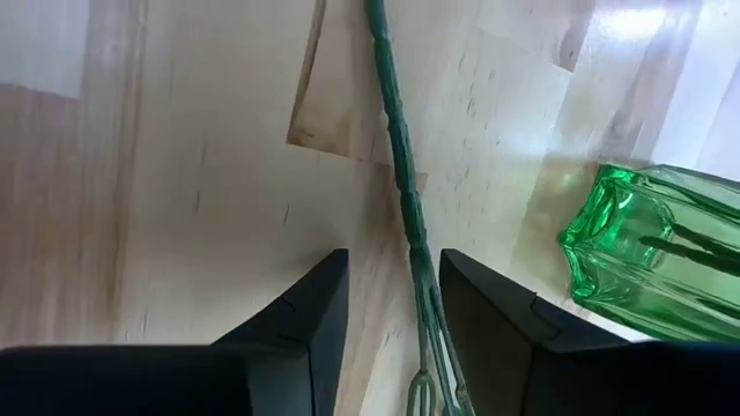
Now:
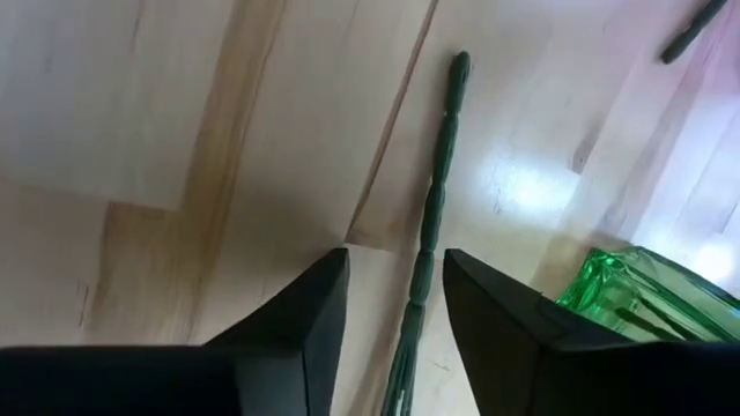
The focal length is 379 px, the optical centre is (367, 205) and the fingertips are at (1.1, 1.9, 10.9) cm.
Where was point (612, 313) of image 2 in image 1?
[636, 242]
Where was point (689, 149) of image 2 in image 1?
[709, 46]
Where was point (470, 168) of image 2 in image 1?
[430, 58]
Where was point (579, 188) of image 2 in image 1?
[574, 89]
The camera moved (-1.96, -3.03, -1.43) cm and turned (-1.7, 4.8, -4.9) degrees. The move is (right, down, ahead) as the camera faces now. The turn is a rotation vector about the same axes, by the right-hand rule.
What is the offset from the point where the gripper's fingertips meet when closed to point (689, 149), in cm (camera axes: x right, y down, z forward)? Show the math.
Match in image 1: (709, 46)
Lens distortion: small
Without the rotation = (709, 46) rotated by (1.7, -4.8, 4.9) degrees = (670, 71)
Parallax in y = 71 - 149 = -78 px
Pixels from centre = 71 - 205 = -134 px
Depth = (focal length * move down - pixels from centre * move ahead) / parallax = (379 * (-3.03) - (-134) * (-1.43)) / (-78) = (-1148.37 - 191.62) / (-78) = -1339.99 / (-78) = 17.2 cm
Right of the camera ≈ 14.9 cm
Down from the camera ≈ -2.6 cm
Offset = (right, down, depth) - fingertips = (14.9, -2.6, 17.2) - (1.1, 1.9, 10.9) = (13.8, -4.5, 6.3) cm
Between the fingers? no
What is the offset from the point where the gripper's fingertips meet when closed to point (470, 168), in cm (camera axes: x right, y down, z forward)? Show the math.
Match in image 1: (430, 58)
Lens distortion: small
Without the rotation = (430, 58) rotated by (1.7, -4.8, 4.9) degrees = (411, 51)
Parallax in y = 51 - 168 = -117 px
Pixels from centre = 51 - 205 = -154 px
Depth = (focal length * move down - pixels from centre * move ahead) / parallax = (379 * (-3.03) - (-154) * (-1.43)) / (-117) = (-1148.37 - 220.22) / (-117) = -1368.59 / (-117) = 11.7 cm
Right of the camera = (x - centre x) * depth / focal length = (470 - 367) * 11.7 / 379 = 3.2 cm
Down from the camera = (y - centre y) * depth / focal length = (168 - 205) * 11.7 / 379 = -1.1 cm
Offset = (right, down, depth) - fingertips = (3.2, -1.1, 11.7) - (1.1, 1.9, 10.9) = (2.1, -3.0, 0.8) cm
Between the fingers? no
